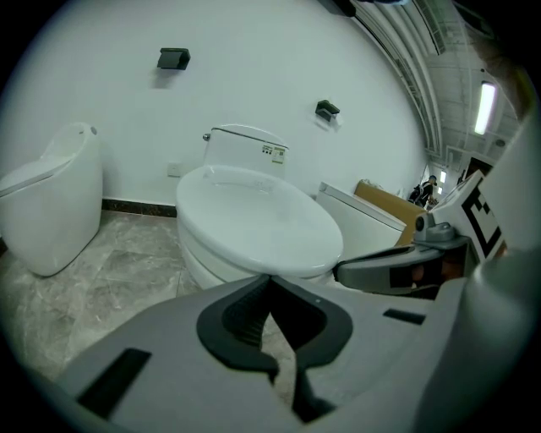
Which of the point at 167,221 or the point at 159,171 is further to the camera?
the point at 167,221

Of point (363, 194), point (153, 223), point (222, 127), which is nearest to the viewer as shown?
point (222, 127)

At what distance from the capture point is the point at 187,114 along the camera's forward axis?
0.588 metres

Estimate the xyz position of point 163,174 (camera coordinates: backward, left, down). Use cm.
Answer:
(-69.0, 70.6, -26.1)

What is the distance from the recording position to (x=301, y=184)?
108.0cm

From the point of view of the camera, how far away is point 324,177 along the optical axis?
1.124 m

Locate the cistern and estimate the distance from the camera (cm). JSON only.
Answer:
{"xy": [245, 150], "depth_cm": 52.6}

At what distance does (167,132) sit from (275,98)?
29.48 inches

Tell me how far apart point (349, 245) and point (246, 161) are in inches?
30.95

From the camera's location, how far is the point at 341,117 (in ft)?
2.963

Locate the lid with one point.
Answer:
(257, 224)

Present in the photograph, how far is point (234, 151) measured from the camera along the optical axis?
510 millimetres

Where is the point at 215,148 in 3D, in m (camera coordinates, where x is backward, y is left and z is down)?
(-0.479, 0.224, -0.274)

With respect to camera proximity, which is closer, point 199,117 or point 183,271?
point 183,271

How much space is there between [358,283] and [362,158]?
63.75 inches

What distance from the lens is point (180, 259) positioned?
0.543m

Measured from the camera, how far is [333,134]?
0.962 meters

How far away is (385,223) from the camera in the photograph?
21.63 inches

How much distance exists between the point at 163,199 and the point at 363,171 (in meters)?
1.975
